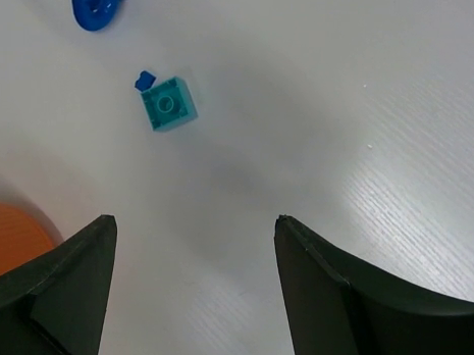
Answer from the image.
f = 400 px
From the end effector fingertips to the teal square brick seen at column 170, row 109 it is 16.4 centimetres.
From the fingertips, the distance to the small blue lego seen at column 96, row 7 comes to 25.2 centimetres.
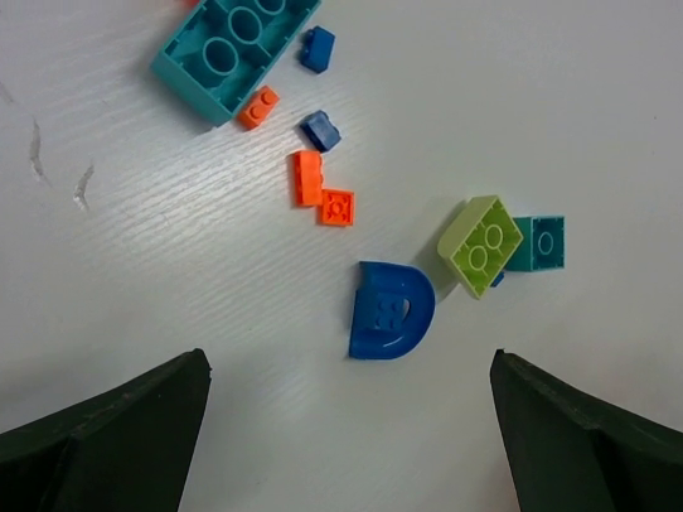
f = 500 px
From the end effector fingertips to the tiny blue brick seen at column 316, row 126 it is 12.0 centimetres.
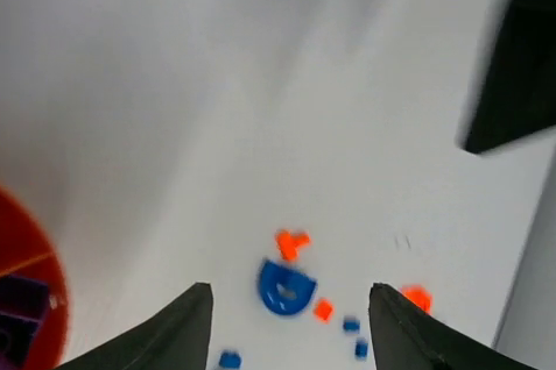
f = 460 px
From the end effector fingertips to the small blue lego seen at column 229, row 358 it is 23.4 centimetres.
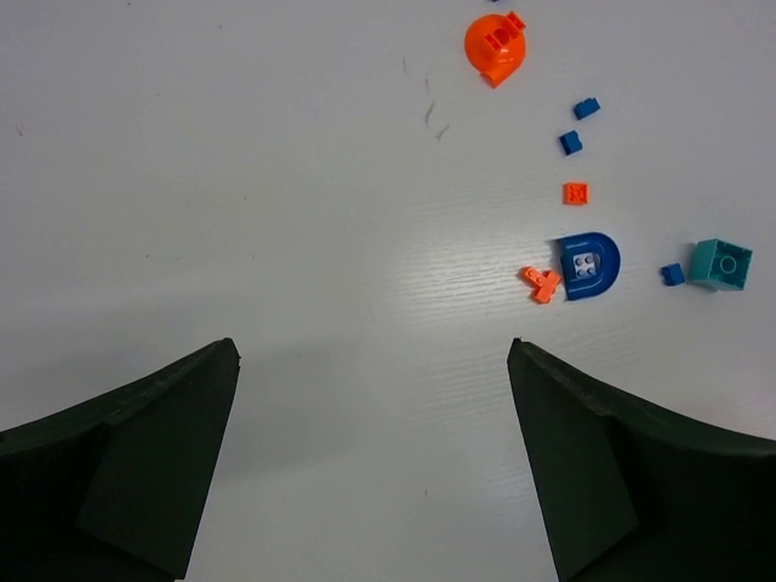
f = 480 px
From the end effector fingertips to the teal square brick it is 32.2 centimetres.
